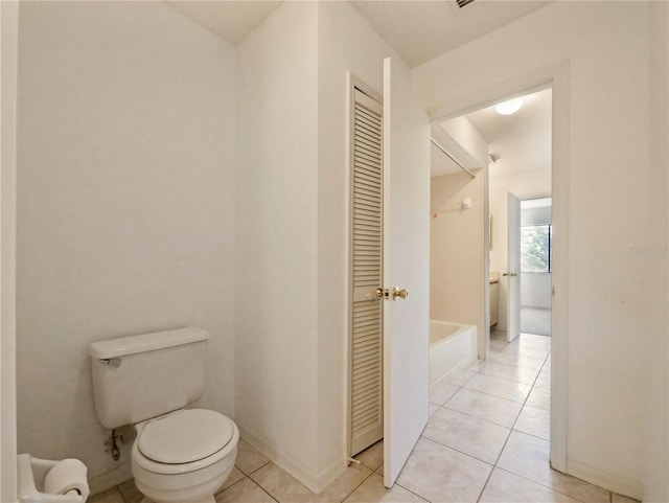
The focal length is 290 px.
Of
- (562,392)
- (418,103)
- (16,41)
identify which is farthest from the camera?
(418,103)

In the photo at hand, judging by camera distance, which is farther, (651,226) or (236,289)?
(236,289)

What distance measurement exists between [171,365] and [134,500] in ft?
1.88

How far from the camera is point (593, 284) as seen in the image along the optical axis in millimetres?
1396

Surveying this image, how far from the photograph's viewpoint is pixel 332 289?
4.75 ft

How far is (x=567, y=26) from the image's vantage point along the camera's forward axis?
1.48m

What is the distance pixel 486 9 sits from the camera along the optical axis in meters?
1.58

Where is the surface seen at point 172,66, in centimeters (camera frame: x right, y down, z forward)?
(-87, -100, 159)

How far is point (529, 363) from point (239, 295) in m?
2.95

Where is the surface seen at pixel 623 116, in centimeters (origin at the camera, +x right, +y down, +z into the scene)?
(130, -61, 133)

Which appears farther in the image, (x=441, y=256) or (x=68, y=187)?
(x=441, y=256)

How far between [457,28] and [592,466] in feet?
7.80

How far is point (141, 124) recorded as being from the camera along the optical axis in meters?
1.48

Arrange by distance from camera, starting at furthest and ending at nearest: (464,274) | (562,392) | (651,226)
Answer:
1. (464,274)
2. (562,392)
3. (651,226)

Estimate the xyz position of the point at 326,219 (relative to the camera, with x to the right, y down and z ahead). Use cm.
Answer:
(-4, -16, 142)

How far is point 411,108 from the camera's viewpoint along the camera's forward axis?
1.61 meters

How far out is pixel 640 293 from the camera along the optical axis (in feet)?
4.22

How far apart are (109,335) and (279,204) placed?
101cm

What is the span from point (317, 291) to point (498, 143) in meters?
3.34

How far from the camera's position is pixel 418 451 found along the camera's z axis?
1623mm

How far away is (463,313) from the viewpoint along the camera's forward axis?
10.7ft

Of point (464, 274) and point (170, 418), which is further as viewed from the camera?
point (464, 274)

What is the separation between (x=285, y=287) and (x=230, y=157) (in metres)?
0.92
